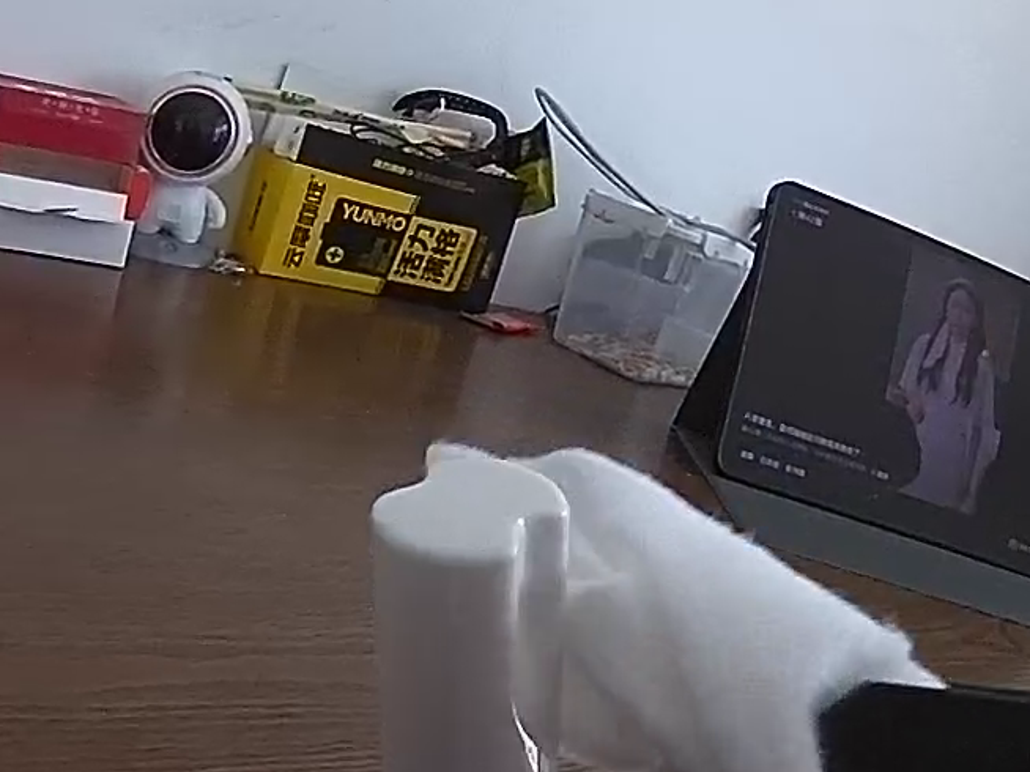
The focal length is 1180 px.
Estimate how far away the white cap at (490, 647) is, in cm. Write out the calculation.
Physical span ≈ 1.8 cm
Endpoints: (377, 643), (561, 651)
Span in pixels = √((561 - 377)² + (651 - 643)²) = 184 px
Distance = focal length · physical span / span in pixels = 1180 · 1.8 / 184 = 11.5 cm
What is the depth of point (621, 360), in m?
0.873
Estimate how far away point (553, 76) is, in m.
0.912
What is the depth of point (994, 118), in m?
1.163
